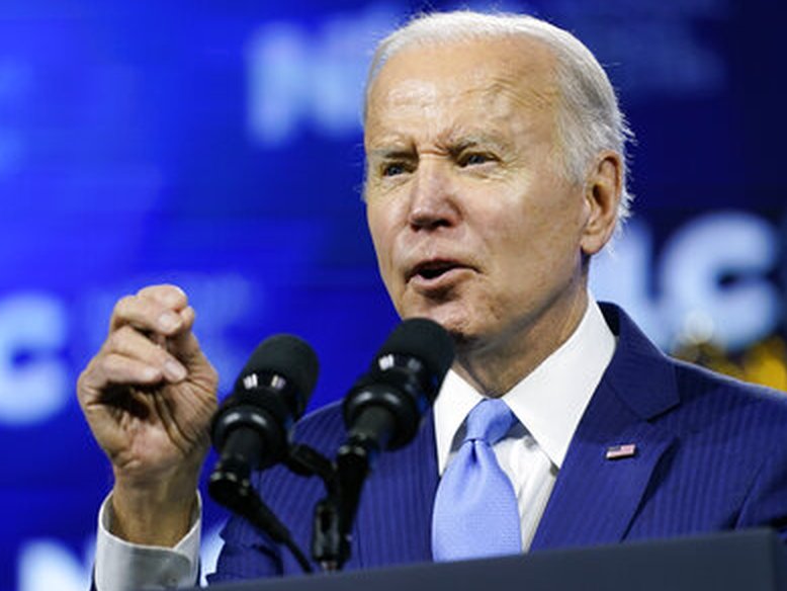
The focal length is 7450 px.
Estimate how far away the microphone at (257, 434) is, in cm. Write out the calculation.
Opposite edges: (294, 335), (222, 505)
Physical span parallel to the image plane ≈ 11.4 cm
Span in the image = √((294 - 222)² + (505 - 335)²) = 185 px
Distance = focal length · physical span / span in the image = 7450 · 11.4 / 185 = 459.1 cm
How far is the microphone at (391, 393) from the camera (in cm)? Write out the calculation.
Opposite edges: (435, 322), (365, 451)
Physical span parallel to the image plane ≈ 9.1 cm
Span in the image = √((435 - 365)² + (451 - 322)²) = 147 px
Distance = focal length · physical span / span in the image = 7450 · 9.1 / 147 = 461.2 cm
